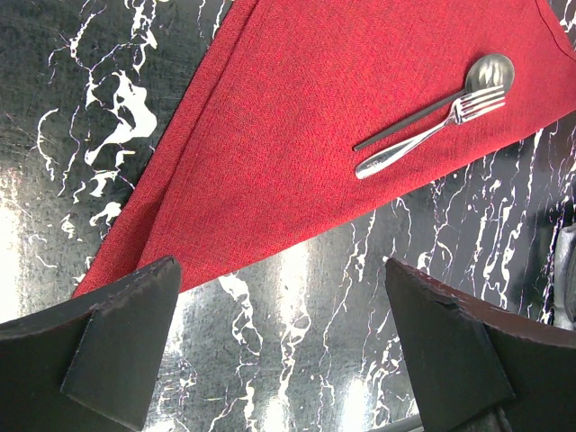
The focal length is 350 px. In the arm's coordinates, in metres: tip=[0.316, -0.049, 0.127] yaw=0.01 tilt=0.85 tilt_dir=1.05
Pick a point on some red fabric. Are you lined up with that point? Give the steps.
Red fabric: pixel (248, 175)
Going straight down, the gripper lands at: (207, 224)
Offset right in the image ≈ 0.033 m
Offset up in the image ≈ 0.033 m
Image right, in the arm's axes = (cos(yaw), sin(yaw)) = (cos(0.01), sin(0.01)) = (1.000, 0.010)
Image up, in the arm's axes = (-sin(yaw), cos(yaw)) = (-0.010, 1.000)
Move = offset right × image right + offset up × image up = 0.033 × (1.000, 0.010) + 0.033 × (-0.010, 1.000) = (0.033, 0.033) m
New position = tip + move = (0.316, -0.049) + (0.033, 0.033) = (0.349, -0.016) m
Length of the move = √(0.033² + 0.033²) = 0.047 m
Lined up (within 0.02 m)? 0.047 ≥ 0.02, so no
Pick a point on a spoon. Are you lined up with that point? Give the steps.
Spoon: pixel (492, 71)
Going straight down, the gripper lands at: (207, 224)
Offset right in the image ≈ 0.287 m
Offset up in the image ≈ 0.137 m
Image right, in the arm's axes = (cos(yaw), sin(yaw)) = (cos(0.01), sin(0.01)) = (1.000, 0.010)
Image up, in the arm's axes = (-sin(yaw), cos(yaw)) = (-0.010, 1.000)
Move = offset right × image right + offset up × image up = 0.287 × (1.000, 0.010) + 0.137 × (-0.010, 1.000) = (0.286, 0.140) m
New position = tip + move = (0.316, -0.049) + (0.286, 0.140) = (0.602, 0.091) m
Length of the move = √(0.286² + 0.140²) = 0.318 m
Lined up (within 0.02 m)? 0.318 ≥ 0.02, so no
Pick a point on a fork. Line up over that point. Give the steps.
Fork: pixel (477, 103)
Going straight down, the gripper lands at: (207, 224)
Offset right in the image ≈ 0.285 m
Offset up in the image ≈ 0.107 m
Image right, in the arm's axes = (cos(yaw), sin(yaw)) = (cos(0.01), sin(0.01)) = (1.000, 0.010)
Image up, in the arm's axes = (-sin(yaw), cos(yaw)) = (-0.010, 1.000)
Move = offset right × image right + offset up × image up = 0.285 × (1.000, 0.010) + 0.107 × (-0.010, 1.000) = (0.284, 0.110) m
New position = tip + move = (0.316, -0.049) + (0.284, 0.110) = (0.600, 0.061) m
Length of the move = √(0.284² + 0.110²) = 0.305 m
Lined up before moving (within 0.02 m)? 0.305 ≥ 0.02, so no
